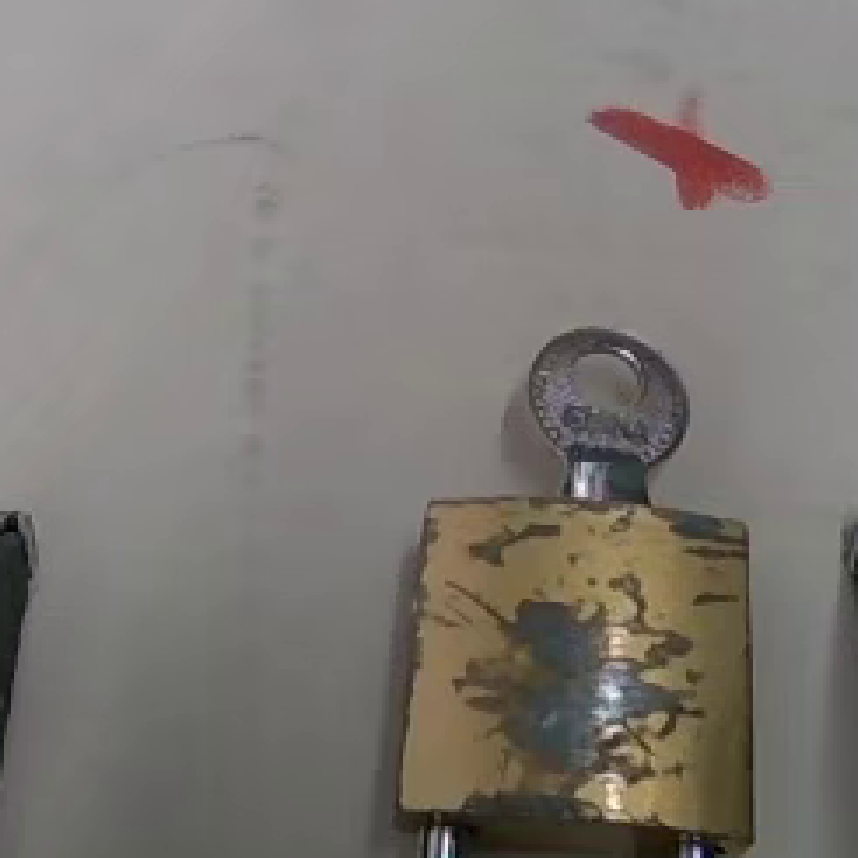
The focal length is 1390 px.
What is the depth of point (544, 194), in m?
0.116
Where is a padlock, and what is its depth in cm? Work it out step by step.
Location: (586, 621)
Endpoints: (407, 731), (751, 731)
Apparent span = 751 - 407 = 344 px
Physical span ≈ 2.3 cm
Depth = focal length · physical span / apparent span = 1390 · 2.3 / 344 = 9.3 cm
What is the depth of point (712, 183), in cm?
11.6
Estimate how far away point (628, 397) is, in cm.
10.6
